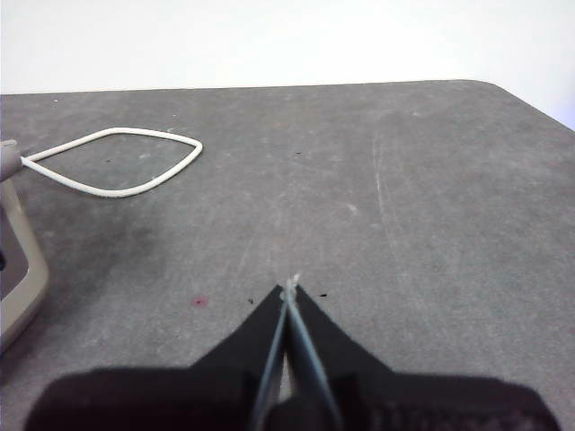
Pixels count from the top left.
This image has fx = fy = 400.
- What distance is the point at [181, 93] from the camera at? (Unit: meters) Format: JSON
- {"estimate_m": 0.694}
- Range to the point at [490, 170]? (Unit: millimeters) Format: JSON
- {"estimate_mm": 456}
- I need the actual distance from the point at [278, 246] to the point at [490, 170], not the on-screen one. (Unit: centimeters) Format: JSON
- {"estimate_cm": 27.0}
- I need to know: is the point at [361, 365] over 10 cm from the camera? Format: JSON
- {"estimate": false}
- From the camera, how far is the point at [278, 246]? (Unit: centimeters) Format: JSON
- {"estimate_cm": 34.2}
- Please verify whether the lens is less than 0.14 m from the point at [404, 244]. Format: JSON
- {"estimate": false}
